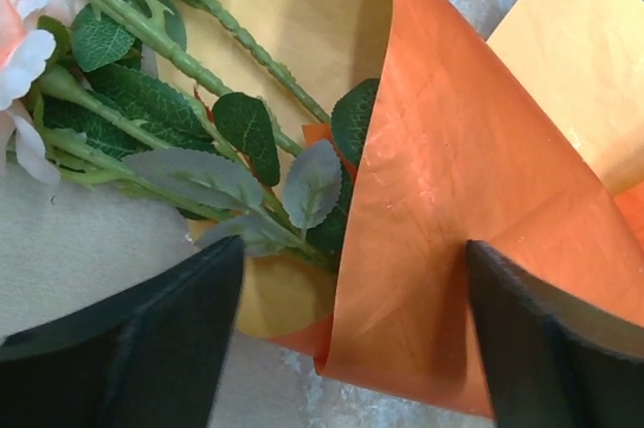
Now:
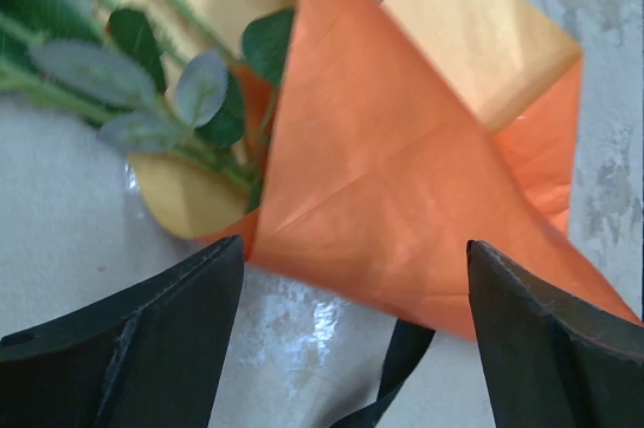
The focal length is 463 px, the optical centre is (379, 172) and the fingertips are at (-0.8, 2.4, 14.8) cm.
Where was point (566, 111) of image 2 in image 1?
out of view
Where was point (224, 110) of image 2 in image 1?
[338, 207]
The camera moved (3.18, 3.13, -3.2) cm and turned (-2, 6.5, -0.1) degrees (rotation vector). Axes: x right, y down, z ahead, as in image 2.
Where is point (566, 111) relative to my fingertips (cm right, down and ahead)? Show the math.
Same point in image 1: out of view, so can't triangulate
Depth by eye ≈ 26.4 cm
Right of the camera = (x - centre x) × depth / focal length = (566 - 379) × 26.4 / 463 = 10.7 cm
Down from the camera = (y - centre y) × depth / focal length = (111 - 172) × 26.4 / 463 = -3.5 cm
From the fingertips = (right, down, depth) - fingertips = (10.7, -3.5, 26.4) - (-0.8, 2.4, 14.8) = (11.5, -5.9, 11.6) cm
If I closed now, would that point be between the fingertips? no
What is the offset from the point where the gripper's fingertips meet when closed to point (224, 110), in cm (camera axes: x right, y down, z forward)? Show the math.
Same point in image 1: (338, 207)
Lens distortion: small
With the camera's turn undone = (338, 207) rotated by (2, -6.5, 0.1) degrees = (284, 191)
Parallax in y = 191 - 110 = 81 px
Pixels from centre = 191 - 172 = 19 px
Depth = (focal length × move down - pixels from centre × move ahead) / parallax = (463 × 3.13 - 19 × (-3.2)) / 81 = (1449.19 - (-60.8)) / 81 = 1509.99 / 81 = 18.6 cm
Right of the camera = (x - centre x) × depth / focal length = (224 - 379) × 18.6 / 463 = -6.2 cm
Down from the camera = (y - centre y) × depth / focal length = (110 - 172) × 18.6 / 463 = -2.5 cm
From the fingertips = (right, down, depth) - fingertips = (-6.2, -2.5, 18.6) - (-0.8, 2.4, 14.8) = (-5.4, -4.9, 3.8) cm
If I closed now, would that point be between the fingertips? no
